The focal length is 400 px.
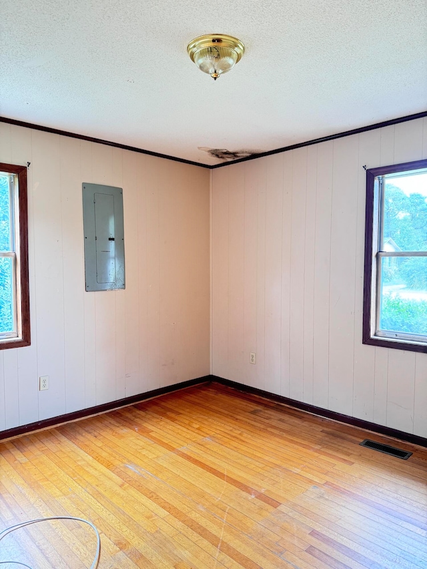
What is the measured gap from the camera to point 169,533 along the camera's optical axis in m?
2.14

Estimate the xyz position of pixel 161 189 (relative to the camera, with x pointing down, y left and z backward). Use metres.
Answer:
(-1.04, 0.57, -4.32)

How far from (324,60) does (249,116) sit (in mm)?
967

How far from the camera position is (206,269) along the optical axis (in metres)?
4.88

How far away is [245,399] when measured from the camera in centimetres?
430

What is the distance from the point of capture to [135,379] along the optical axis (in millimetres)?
4168

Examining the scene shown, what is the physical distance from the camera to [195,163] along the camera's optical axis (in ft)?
15.2

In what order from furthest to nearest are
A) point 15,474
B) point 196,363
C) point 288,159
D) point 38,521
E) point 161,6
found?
1. point 196,363
2. point 288,159
3. point 15,474
4. point 38,521
5. point 161,6

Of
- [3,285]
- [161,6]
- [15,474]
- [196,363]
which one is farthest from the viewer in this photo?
[196,363]

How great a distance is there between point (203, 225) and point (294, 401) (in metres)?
2.26

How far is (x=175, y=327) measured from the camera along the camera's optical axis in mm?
4539

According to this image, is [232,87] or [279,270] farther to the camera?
[279,270]

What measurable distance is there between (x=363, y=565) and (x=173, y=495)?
3.74ft

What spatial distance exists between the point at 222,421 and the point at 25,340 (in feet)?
6.22

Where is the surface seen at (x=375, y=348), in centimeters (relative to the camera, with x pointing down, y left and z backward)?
(55, -139, -339)

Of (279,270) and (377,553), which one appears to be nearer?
(377,553)

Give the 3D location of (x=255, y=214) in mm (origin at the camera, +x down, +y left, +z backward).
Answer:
(-769, -458, -4344)

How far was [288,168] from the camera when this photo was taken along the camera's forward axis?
3.99 metres

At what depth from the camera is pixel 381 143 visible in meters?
3.31

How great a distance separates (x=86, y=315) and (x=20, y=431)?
112 cm

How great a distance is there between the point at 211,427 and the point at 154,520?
4.44ft

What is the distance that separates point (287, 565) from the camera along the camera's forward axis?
6.26 feet

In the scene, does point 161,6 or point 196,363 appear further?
point 196,363
